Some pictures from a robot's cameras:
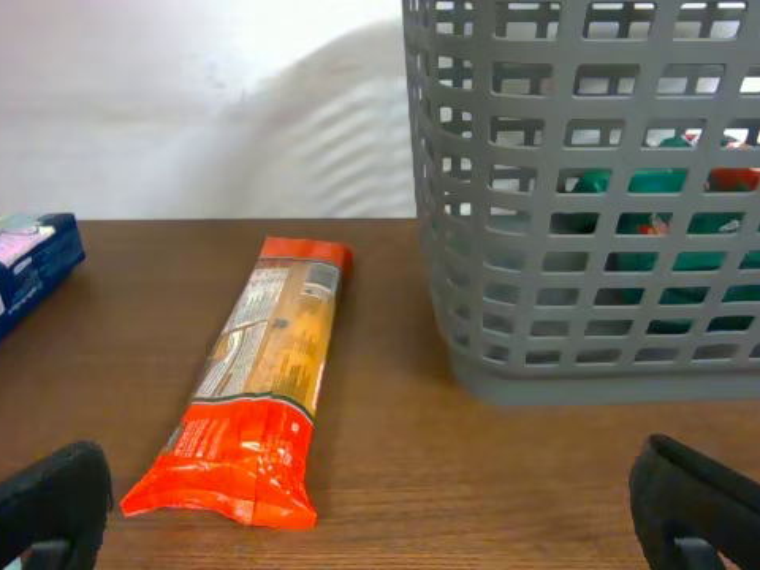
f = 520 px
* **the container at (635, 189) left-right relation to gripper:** right
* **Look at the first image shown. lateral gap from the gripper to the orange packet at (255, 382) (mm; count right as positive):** -76
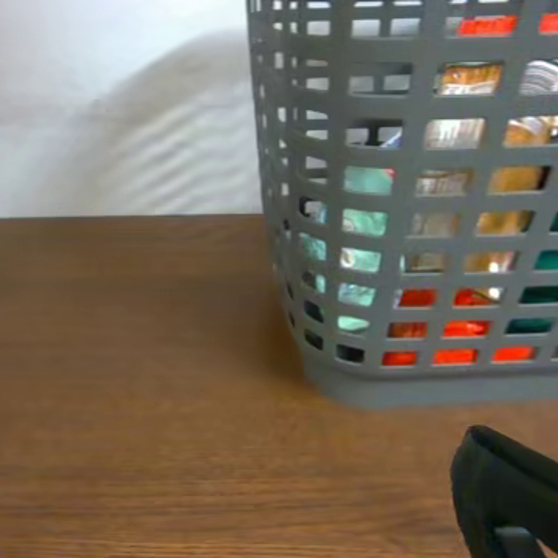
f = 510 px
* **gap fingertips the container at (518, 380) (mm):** 309
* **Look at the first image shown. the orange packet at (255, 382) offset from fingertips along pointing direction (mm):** 183
